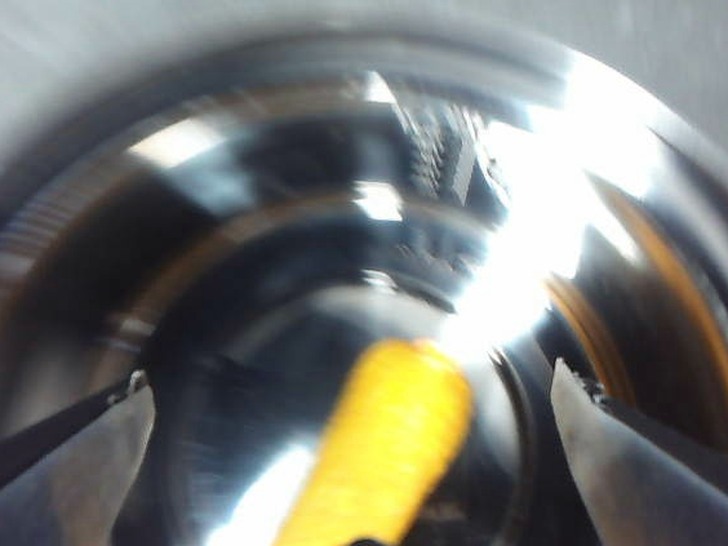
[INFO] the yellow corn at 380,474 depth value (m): 0.172
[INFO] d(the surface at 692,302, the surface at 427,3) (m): 0.254
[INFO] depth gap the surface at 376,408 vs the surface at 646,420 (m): 0.068
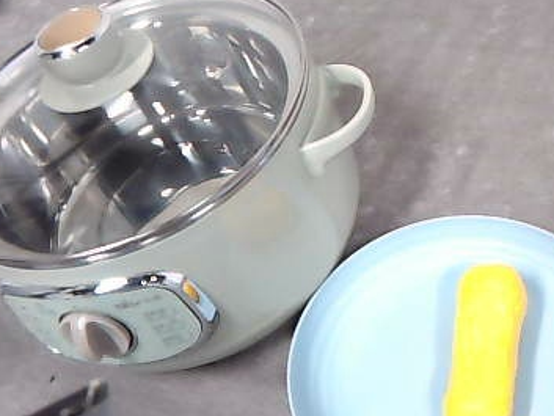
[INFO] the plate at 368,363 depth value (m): 0.428
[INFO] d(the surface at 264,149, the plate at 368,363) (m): 0.147
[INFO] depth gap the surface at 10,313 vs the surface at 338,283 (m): 0.112
